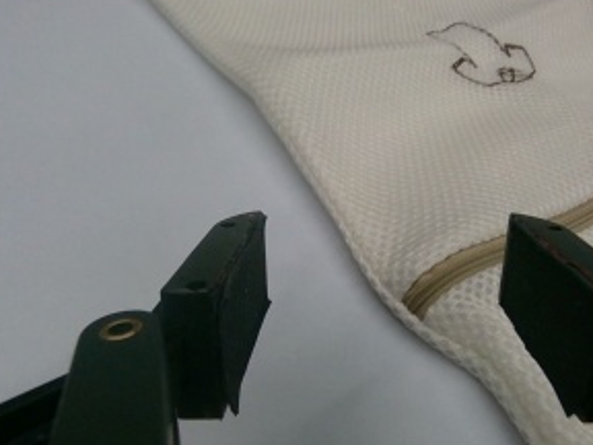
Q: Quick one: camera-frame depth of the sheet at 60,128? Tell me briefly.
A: Approximately 206 millimetres.
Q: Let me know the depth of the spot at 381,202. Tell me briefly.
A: Around 181 millimetres.
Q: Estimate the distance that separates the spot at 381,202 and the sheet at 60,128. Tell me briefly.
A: Around 144 millimetres.
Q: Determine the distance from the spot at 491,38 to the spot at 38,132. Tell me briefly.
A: Estimated: 260 millimetres.
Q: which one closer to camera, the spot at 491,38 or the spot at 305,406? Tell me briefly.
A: The spot at 305,406 sits closer.
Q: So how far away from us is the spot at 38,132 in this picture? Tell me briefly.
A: Its depth is about 204 millimetres.
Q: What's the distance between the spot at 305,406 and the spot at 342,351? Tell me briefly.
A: Roughly 21 millimetres in a straight line.
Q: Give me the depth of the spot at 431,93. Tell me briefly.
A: 232 millimetres or so.
